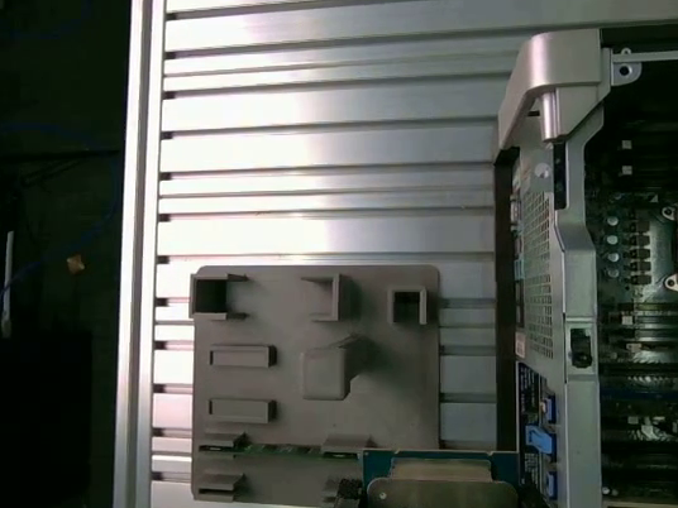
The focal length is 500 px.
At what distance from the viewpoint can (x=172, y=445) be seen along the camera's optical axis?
460mm

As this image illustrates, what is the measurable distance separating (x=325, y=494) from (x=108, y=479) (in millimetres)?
1231

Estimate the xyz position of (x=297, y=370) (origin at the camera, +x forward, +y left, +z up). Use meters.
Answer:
(0.431, 0.035, -0.101)

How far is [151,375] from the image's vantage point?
0.47 metres

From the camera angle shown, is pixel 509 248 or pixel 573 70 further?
pixel 509 248

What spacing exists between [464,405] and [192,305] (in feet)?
0.79

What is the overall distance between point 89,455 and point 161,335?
1.17 meters

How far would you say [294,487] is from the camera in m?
0.42

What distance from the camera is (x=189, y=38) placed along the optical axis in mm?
491

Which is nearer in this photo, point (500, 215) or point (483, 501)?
point (483, 501)

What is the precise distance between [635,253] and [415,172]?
0.18 metres

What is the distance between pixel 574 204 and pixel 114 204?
1.39m

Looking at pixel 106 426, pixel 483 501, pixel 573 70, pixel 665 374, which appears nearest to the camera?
pixel 483 501

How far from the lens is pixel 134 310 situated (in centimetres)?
48.1

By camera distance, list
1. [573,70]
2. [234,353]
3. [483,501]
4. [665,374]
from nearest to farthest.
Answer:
[483,501] < [573,70] < [665,374] < [234,353]

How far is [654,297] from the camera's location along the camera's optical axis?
0.36 meters

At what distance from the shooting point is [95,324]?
1.41 meters

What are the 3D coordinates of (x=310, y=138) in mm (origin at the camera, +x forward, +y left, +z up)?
(456, 25, 104)

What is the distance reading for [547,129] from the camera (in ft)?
0.87

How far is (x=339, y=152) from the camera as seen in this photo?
0.45m

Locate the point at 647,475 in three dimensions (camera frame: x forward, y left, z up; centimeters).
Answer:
(34.5, -22.4, -16.1)

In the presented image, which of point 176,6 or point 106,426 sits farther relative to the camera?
point 106,426

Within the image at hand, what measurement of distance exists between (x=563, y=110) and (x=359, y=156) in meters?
0.21
